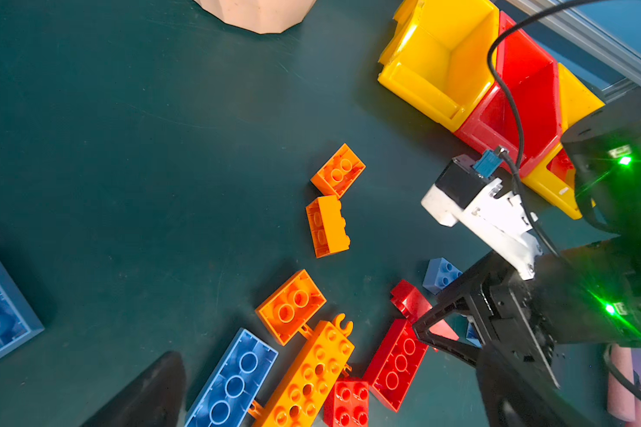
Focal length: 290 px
**Question:** Sweeping right in the camera image, does the gripper travel toward or away from the blue brick seen at 238,375?
**Answer:** Away from

**Question:** From the point of view of a person staring straight into this camera, is the end yellow bin seen at 434,57 toward their left or right?
**Answer:** Left

